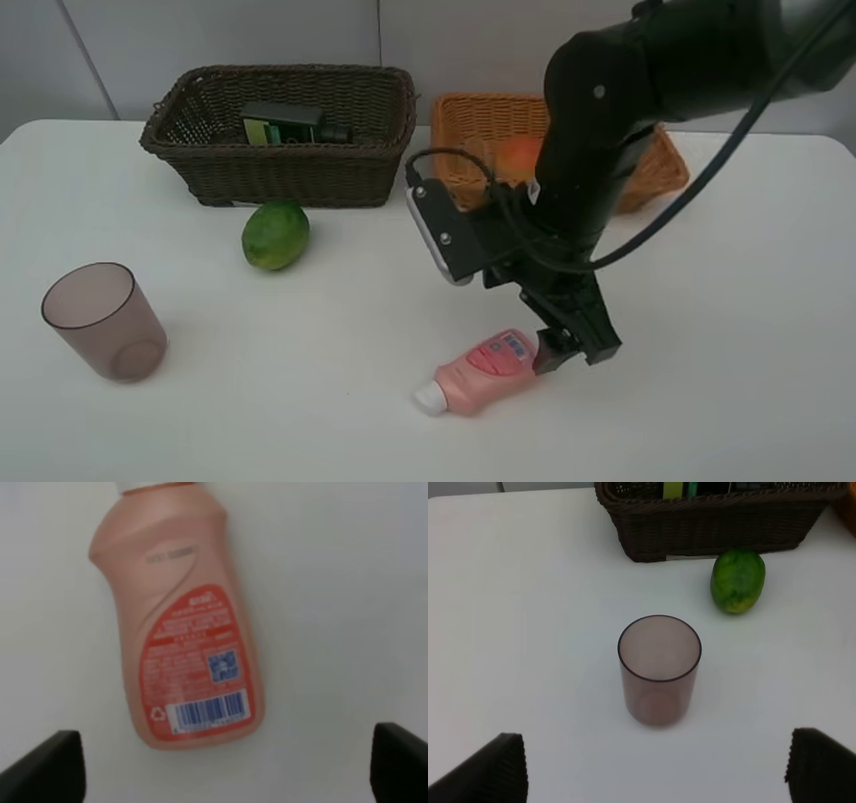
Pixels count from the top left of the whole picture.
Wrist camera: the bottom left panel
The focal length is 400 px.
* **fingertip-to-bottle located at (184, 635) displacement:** left by 0.01 meters / up by 0.02 meters / forward by 0.04 meters
